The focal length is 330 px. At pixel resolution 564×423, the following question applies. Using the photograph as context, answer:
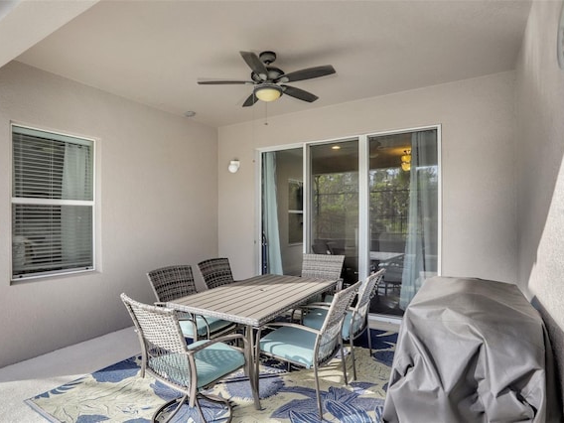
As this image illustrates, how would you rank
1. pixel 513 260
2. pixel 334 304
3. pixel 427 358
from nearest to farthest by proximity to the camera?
pixel 427 358 → pixel 334 304 → pixel 513 260

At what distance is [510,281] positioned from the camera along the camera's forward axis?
355cm

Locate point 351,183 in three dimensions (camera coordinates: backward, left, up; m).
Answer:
(-4.52, -0.93, 0.38)

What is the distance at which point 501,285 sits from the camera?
206 cm

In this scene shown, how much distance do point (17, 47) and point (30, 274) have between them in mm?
2203

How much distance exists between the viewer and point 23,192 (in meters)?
3.28

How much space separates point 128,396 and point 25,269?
5.96ft

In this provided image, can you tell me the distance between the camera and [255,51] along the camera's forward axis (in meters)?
3.01

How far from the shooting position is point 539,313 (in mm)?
1801

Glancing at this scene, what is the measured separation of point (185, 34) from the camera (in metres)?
2.72

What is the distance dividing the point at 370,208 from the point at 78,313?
3.68 m

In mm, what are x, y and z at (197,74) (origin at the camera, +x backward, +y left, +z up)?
(-3525, 904, 1451)

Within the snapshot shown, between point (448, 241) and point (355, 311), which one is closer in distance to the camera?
point (355, 311)

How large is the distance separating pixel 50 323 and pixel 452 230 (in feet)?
14.6

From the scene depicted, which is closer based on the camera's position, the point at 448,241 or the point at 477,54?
the point at 477,54

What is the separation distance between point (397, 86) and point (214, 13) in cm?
238

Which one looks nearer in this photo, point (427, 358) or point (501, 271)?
point (427, 358)

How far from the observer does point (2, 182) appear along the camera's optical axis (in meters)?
3.06

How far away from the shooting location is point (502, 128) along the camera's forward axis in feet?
11.7

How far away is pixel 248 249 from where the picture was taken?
5333mm

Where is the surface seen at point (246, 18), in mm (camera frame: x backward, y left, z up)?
(-2511, 267, 1458)

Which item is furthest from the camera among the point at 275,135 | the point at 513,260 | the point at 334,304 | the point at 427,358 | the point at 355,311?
the point at 275,135

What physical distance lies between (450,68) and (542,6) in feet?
4.64
